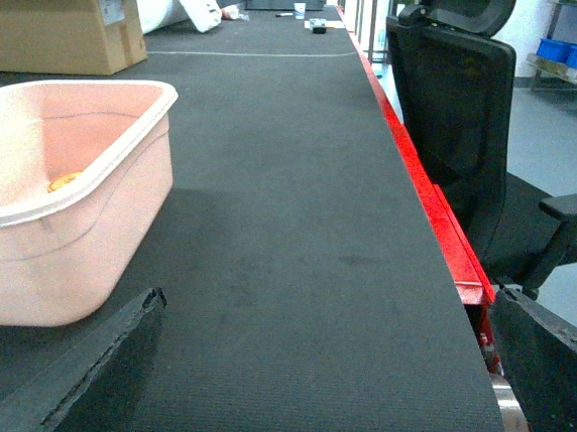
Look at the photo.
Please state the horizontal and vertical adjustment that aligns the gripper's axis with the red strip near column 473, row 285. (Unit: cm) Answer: The gripper should go 18.5 centimetres to the right and 21.3 centimetres down.
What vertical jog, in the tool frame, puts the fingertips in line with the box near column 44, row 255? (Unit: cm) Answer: In the gripper frame, the vertical correction needed to align with the box near column 44, row 255 is 10.9 centimetres down.
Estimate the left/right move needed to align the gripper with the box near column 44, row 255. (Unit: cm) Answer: Just about 19.2 centimetres to the left.
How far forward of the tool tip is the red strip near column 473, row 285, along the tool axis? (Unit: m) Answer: 0.255 metres forward.
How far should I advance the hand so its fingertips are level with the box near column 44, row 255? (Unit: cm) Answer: That'd be 16.2 centimetres.
